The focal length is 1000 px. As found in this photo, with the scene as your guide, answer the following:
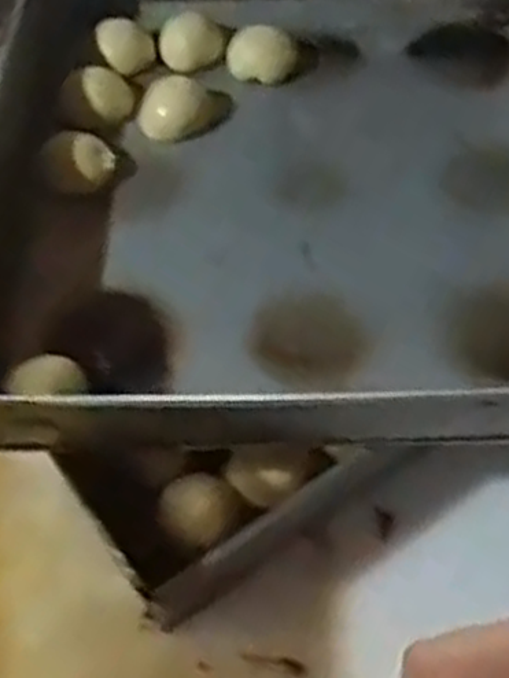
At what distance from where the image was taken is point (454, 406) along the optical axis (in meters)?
0.52

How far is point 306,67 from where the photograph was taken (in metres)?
0.74

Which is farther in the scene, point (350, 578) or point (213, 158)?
point (213, 158)

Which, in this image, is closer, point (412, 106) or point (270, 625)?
point (270, 625)

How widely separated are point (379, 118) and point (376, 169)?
2.13 inches

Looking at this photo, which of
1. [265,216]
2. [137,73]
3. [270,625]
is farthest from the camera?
[137,73]

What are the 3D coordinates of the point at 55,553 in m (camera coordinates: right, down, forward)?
(-0.118, 0.125, 0.627)

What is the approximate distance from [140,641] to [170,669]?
0.02 metres

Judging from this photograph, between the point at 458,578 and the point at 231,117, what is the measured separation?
354 millimetres

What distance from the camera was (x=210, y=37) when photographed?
29.14 inches

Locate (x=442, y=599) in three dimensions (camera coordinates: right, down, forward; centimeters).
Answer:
(11.1, 15.0, 60.9)

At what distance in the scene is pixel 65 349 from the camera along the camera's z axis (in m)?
0.62

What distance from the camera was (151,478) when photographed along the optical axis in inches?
26.30

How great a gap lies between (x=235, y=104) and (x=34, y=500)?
312 millimetres

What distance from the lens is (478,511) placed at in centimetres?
61.9

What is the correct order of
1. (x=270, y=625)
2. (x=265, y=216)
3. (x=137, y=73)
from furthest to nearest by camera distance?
(x=137, y=73) → (x=265, y=216) → (x=270, y=625)

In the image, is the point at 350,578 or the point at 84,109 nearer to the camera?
the point at 350,578

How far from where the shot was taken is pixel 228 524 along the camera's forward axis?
24.23 inches

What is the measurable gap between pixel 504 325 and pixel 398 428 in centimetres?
10.7

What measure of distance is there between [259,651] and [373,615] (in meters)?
0.07

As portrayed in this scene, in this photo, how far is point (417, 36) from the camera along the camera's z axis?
0.76 m

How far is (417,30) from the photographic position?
2.488 ft

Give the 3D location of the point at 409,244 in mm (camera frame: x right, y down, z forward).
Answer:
(99, -60, 629)
